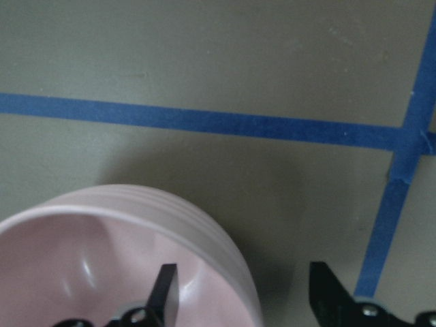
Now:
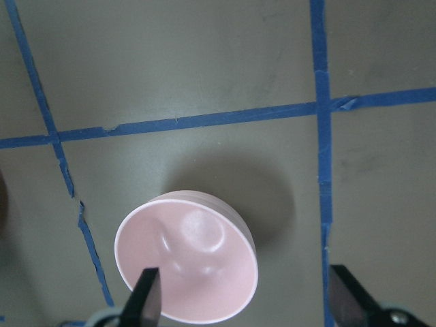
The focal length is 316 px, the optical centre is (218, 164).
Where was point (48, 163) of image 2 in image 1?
out of view
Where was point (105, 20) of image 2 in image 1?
out of view
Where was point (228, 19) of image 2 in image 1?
out of view
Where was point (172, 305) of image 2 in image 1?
out of view
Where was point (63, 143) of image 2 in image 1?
out of view
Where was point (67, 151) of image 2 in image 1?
out of view
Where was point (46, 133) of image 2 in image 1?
out of view
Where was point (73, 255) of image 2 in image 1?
out of view
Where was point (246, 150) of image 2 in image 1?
out of view
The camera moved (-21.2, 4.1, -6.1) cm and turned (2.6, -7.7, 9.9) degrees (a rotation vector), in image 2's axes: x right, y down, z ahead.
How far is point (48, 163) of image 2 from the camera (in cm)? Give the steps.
In image 1: out of view, so can't triangulate
Estimated depth ≈ 31.3 cm
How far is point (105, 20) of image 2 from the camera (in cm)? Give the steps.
In image 1: out of view, so can't triangulate
Estimated depth ≈ 24.9 cm
